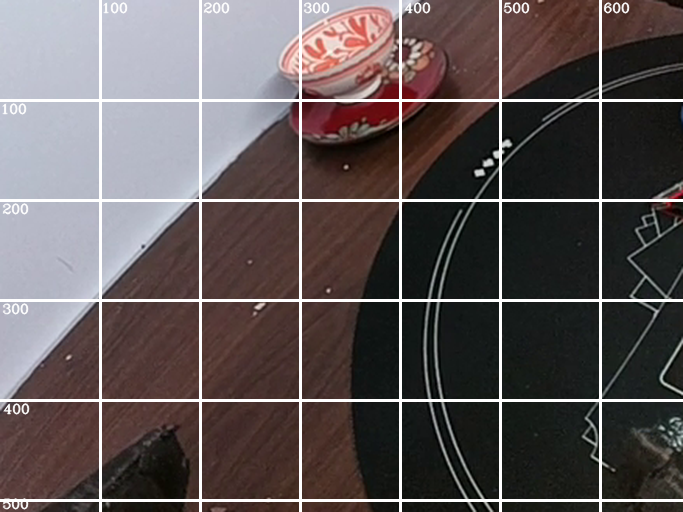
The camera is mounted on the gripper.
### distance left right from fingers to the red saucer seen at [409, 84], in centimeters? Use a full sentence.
The arm's lateral step to align the jaws with the red saucer seen at [409, 84] is 0.9 centimetres right.

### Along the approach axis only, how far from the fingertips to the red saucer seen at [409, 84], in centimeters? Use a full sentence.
The axial distance from the jaws to the red saucer seen at [409, 84] is 41.4 centimetres.

